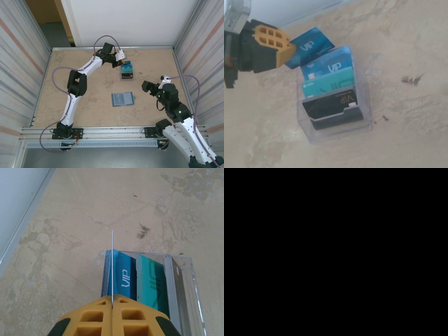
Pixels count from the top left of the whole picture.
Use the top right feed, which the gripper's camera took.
1. Range to the spot at <304, 127> in millimetres?
Approx. 440mm
2. Range to the spot at <432, 140> in millimetres?
Approx. 335mm
3. Range to the spot at <395, 100> in millimetres?
Approx. 397mm
4. Range to the spot at <437, 151> in millimetres?
Approx. 323mm
5. Range to the spot at <247, 23> in millimetres?
Approx. 351mm
